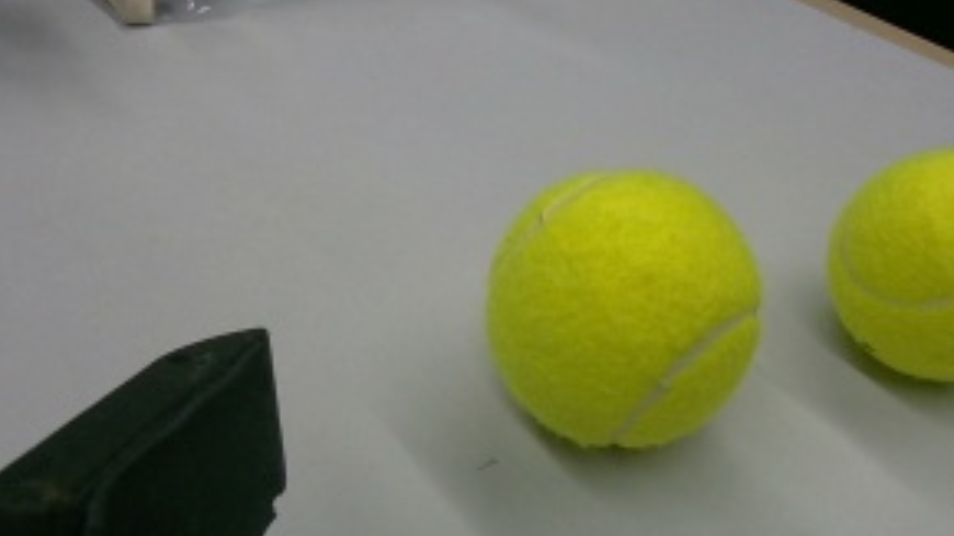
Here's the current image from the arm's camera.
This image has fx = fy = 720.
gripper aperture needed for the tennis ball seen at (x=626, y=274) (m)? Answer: 0.06 meters
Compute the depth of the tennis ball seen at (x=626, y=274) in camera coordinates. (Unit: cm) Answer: 14 centimeters
